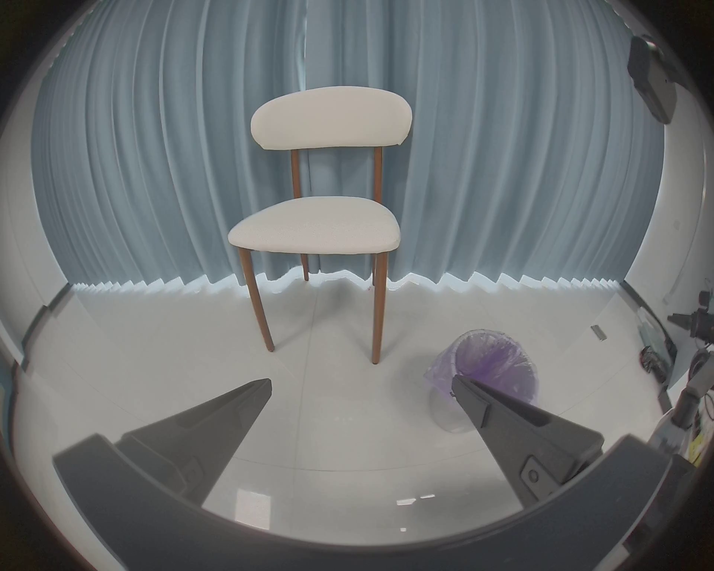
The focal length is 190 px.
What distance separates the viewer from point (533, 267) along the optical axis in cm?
93.8

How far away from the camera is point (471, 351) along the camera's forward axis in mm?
420

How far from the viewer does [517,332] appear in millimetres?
705

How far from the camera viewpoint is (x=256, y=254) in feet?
2.725

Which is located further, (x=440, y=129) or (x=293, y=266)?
(x=293, y=266)

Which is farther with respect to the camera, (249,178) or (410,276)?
(410,276)

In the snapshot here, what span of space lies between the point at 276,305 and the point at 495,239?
111.3cm

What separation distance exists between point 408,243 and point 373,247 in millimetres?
543

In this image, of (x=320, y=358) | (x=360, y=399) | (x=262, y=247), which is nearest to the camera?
(x=262, y=247)

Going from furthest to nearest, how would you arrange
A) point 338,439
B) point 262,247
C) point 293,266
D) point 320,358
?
1. point 293,266
2. point 320,358
3. point 338,439
4. point 262,247

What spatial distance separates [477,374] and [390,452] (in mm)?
310

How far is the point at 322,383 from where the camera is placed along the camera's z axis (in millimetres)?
562

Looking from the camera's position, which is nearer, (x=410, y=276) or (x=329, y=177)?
(x=329, y=177)

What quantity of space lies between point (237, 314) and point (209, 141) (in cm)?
69.9

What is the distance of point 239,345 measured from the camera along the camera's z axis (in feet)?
2.103

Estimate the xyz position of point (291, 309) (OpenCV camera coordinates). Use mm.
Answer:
(-285, 99, 807)

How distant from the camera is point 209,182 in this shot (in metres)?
0.565

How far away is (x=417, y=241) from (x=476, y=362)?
2.016ft

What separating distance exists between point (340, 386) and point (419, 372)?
0.860 ft

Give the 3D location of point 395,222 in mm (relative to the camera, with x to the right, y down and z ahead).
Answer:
(92, -155, 449)

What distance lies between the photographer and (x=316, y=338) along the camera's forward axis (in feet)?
2.287

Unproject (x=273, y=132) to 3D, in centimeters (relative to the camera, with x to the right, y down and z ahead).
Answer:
(-25.8, -47.1, 46.1)

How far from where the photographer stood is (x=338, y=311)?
809 millimetres
